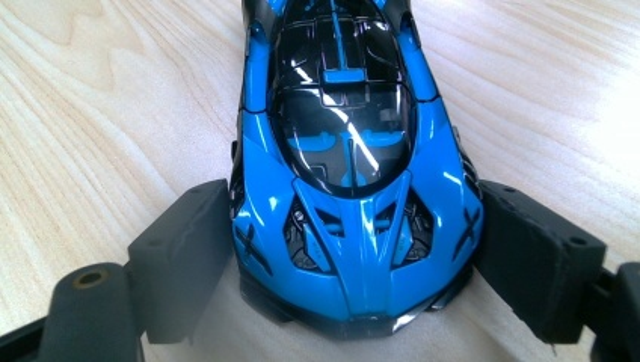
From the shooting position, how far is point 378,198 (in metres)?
0.087

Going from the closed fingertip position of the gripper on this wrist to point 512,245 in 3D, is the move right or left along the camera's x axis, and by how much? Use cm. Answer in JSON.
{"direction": "right", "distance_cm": 3.3}

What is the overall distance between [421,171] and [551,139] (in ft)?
0.228

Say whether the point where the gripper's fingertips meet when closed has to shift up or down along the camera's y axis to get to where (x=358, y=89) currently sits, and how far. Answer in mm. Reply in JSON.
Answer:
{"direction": "up", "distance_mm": 33}

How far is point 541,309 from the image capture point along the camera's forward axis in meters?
0.064

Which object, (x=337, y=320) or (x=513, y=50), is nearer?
(x=337, y=320)

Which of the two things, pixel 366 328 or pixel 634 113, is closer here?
pixel 366 328

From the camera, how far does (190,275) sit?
6.8 centimetres

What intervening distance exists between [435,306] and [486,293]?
0.070ft

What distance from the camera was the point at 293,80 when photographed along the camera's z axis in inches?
3.84

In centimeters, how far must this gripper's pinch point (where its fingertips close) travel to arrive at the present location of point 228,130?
5.3

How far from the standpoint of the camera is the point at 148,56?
14.8 cm

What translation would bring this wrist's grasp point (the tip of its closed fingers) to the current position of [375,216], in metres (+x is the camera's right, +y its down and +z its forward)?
(0.006, 0.003, -0.028)

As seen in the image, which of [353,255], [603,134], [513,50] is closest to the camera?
[353,255]

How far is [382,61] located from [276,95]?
0.033 metres

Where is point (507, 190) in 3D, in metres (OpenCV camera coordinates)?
(0.046, 0.003, 0.080)

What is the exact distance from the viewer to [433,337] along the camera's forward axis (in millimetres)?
90

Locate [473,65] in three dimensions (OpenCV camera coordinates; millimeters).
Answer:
(67, -50, 143)

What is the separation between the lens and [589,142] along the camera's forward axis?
12.2cm

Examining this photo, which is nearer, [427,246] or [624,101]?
[427,246]

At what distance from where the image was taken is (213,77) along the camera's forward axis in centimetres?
14.0

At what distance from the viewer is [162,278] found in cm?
6.1

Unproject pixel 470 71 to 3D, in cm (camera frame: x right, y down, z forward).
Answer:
(6.5, -4.7, 14.1)

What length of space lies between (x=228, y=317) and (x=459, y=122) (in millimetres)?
107

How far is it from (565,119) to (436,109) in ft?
0.221

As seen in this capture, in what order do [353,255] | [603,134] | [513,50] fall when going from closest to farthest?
[353,255]
[603,134]
[513,50]

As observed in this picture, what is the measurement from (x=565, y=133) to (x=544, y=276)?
8.7 cm
